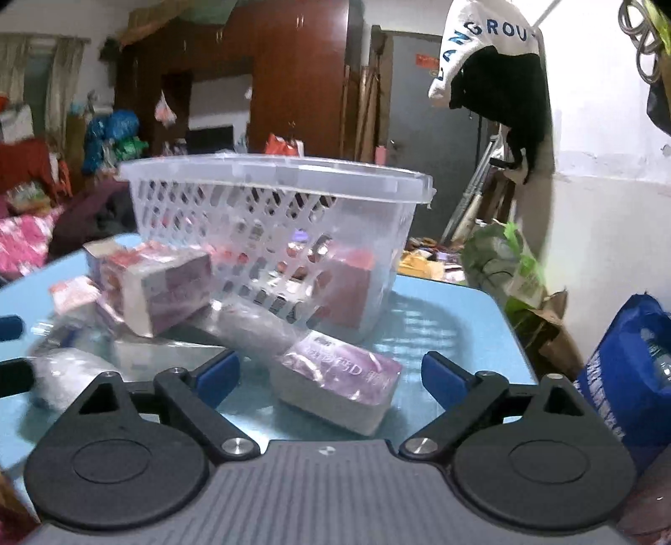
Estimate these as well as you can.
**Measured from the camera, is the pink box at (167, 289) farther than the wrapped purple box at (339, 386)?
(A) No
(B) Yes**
(B) Yes

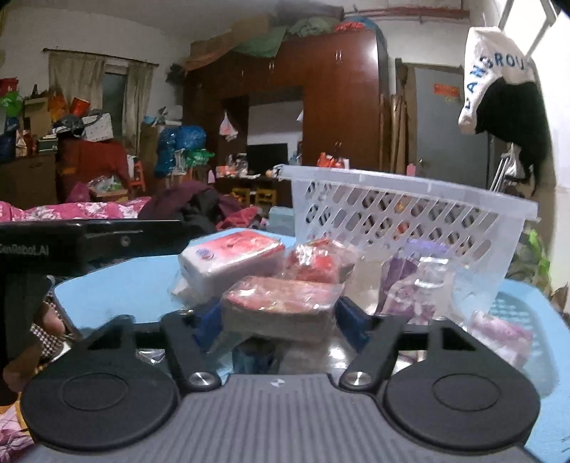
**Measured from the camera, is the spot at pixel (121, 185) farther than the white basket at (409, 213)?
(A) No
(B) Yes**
(B) Yes

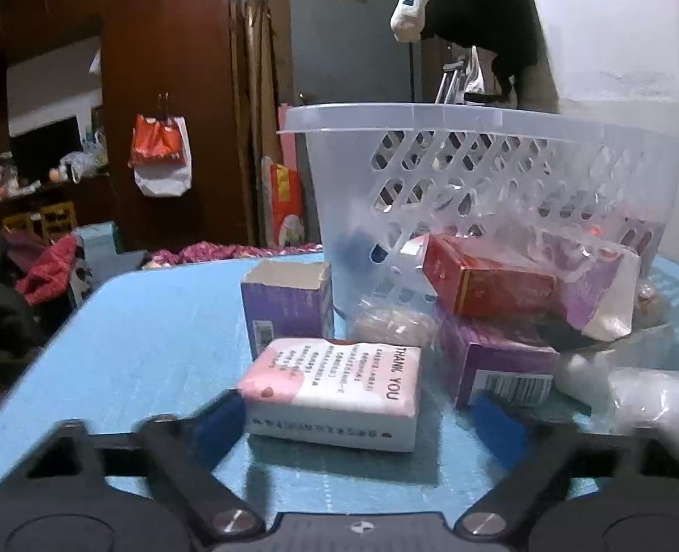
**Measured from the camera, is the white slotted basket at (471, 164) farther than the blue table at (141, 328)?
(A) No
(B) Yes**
(A) No

